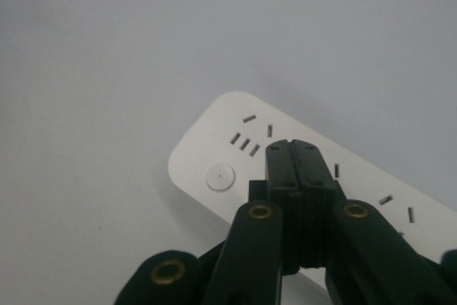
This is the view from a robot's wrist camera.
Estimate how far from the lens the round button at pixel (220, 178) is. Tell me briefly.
From the lens, the round button at pixel (220, 178) is about 14.9 cm away.
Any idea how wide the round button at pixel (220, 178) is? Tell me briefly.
In reality, the round button at pixel (220, 178) is 1.5 cm wide.
